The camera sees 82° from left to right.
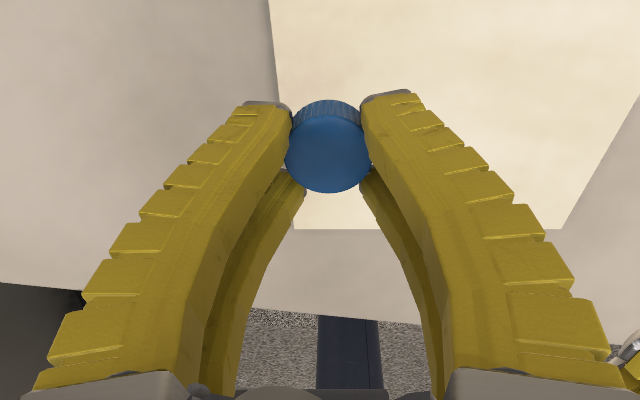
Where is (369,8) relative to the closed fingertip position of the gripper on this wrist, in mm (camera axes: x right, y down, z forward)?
(30, -111, 104)

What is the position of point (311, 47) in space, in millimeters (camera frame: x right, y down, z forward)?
(-6, -111, 268)

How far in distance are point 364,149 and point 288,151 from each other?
2.8 centimetres

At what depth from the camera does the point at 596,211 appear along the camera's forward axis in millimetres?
383

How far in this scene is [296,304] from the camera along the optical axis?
1.691 feet

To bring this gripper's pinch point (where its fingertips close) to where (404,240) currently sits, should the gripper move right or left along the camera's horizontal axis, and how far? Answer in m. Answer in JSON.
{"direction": "right", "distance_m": 0.024}

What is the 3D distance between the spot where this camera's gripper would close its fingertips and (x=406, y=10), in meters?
0.161

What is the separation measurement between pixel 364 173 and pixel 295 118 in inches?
1.32

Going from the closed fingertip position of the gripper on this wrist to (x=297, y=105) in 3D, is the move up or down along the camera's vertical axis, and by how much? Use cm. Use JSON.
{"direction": "up", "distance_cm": 5.8}

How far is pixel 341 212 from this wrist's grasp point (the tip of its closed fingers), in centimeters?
23.5

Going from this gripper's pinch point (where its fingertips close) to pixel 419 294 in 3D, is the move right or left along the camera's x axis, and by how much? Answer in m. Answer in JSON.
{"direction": "right", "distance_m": 0.026}

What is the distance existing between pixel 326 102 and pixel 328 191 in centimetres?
3.4

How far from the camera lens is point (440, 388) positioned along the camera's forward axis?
8.5 cm

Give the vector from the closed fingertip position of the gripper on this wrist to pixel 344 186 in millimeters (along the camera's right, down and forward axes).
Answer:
(6, 13, -1)

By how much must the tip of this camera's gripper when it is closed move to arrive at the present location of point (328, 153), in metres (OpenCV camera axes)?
(-0.001, 0.001, -0.009)

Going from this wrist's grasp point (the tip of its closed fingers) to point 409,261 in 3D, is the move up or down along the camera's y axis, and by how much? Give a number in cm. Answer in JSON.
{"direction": "down", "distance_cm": 3.8}

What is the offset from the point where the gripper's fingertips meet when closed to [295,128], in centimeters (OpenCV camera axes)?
(-1.2, -0.7, -1.5)

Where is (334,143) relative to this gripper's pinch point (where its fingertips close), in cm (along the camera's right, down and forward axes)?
(0.2, -0.2, -1.2)

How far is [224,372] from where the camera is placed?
0.309 ft

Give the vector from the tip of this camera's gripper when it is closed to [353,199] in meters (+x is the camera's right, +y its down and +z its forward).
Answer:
(0.029, 0.018, 0.220)
